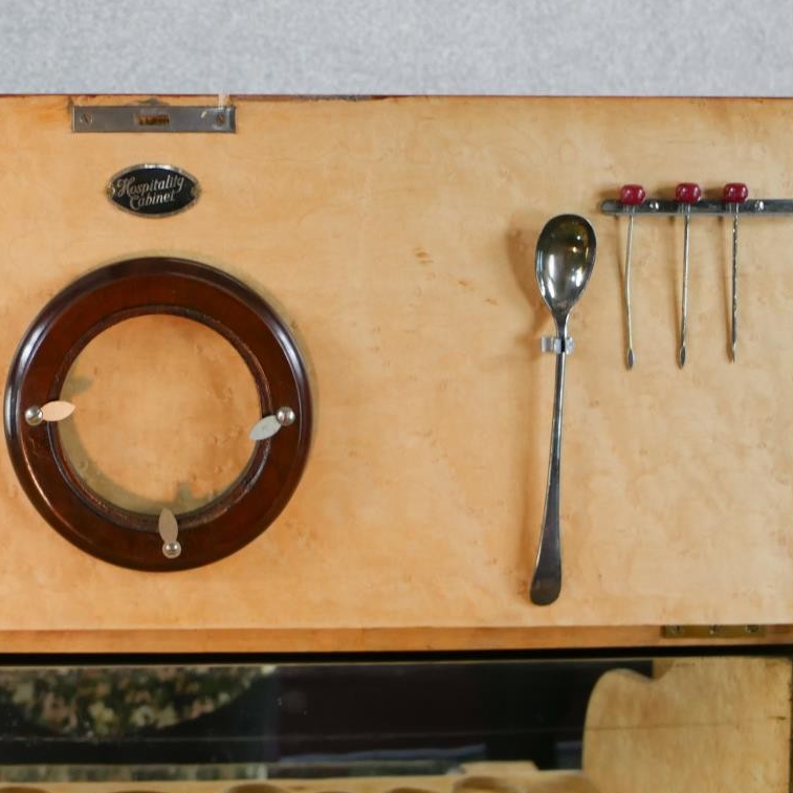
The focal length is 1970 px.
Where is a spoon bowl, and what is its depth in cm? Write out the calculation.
Position in the image: (565, 264)
Opposite edges: (559, 331), (572, 214)
Apparent span = sqrt((572 - 559)^2 + (331 - 214)^2) = 118 px
Physical span: about 6.1 cm
Distance = focal length * physical span / apparent span = 1970 * 6.1 / 118 = 101.8 cm
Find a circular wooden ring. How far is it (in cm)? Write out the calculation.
Position in the image: (173, 302)
Opposite edges: (135, 261), (179, 569)
Apparent span = sqrt((179 - 135)^2 + (569 - 261)^2) = 311 px
Physical span: about 16.1 cm
Distance = focal length * physical span / apparent span = 1970 * 16.1 / 311 = 102.0 cm
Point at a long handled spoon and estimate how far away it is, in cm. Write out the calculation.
Position in the image: (562, 302)
Opposite edges: (546, 603), (568, 214)
Apparent span = sqrt((568 - 546)^2 + (603 - 214)^2) = 390 px
Physical span: about 20.2 cm
Distance = focal length * physical span / apparent span = 1970 * 20.2 / 390 = 102.0 cm
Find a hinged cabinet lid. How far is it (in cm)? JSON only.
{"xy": [159, 394], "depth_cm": 103.4}
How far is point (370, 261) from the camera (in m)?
1.036
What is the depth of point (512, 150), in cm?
103.3
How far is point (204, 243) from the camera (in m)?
1.029
